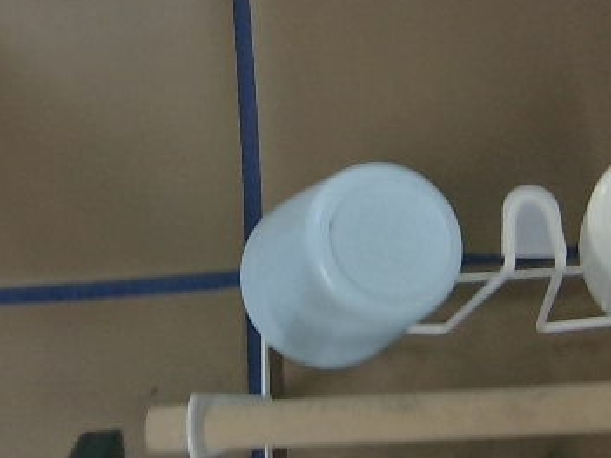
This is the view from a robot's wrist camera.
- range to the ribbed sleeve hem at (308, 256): No ribbed sleeve hem visible
- the wooden dowel at (516, 413) depth from viewpoint: 0.244 meters
